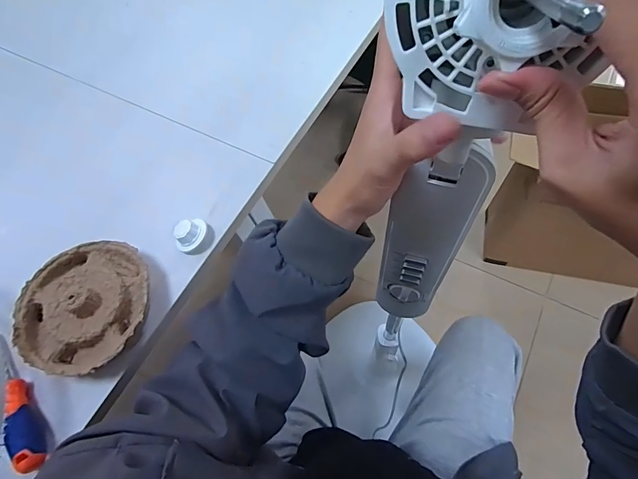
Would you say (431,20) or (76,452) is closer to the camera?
(431,20)

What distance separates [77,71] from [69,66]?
0.096ft

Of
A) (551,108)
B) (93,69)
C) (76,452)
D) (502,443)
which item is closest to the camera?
(551,108)

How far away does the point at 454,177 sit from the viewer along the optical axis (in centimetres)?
27.7

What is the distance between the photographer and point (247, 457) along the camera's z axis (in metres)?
0.360

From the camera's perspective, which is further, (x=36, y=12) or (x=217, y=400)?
(x=36, y=12)

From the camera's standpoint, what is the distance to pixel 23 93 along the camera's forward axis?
1275 millimetres

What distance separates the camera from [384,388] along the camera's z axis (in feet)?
3.563

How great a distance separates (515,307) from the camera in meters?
1.170

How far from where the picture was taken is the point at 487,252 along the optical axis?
4.220 ft

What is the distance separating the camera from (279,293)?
310mm

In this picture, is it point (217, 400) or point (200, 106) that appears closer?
point (217, 400)

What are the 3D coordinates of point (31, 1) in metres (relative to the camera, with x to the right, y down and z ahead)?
(-0.836, -0.697, 1.142)

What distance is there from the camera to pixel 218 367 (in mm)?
346

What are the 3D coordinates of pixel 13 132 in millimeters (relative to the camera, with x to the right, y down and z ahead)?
(-1034, -364, 1331)

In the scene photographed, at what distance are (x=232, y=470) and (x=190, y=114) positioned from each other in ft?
4.904

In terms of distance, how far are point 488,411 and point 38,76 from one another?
1.569m

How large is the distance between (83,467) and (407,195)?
31.5 centimetres

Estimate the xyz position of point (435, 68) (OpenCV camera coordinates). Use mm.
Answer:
(61, -88, 196)

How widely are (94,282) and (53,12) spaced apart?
3.751 ft

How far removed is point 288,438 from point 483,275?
0.883 m

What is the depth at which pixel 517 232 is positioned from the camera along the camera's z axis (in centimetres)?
122.6

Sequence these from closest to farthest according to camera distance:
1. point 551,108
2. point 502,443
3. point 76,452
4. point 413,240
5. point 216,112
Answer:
point 551,108
point 76,452
point 413,240
point 502,443
point 216,112
